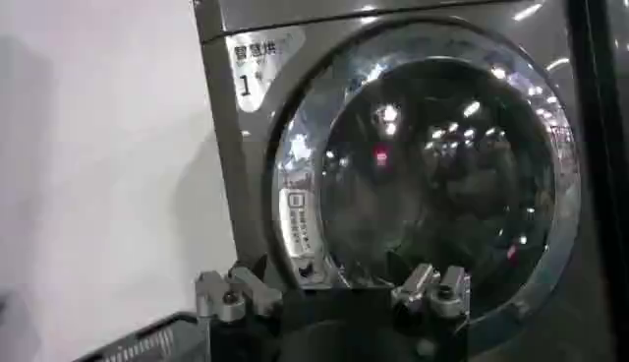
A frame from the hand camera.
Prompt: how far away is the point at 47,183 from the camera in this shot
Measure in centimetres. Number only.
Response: 99.8

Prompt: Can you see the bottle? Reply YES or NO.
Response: NO.

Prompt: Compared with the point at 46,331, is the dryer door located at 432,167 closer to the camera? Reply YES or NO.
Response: YES.

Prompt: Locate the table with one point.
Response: Not in view.

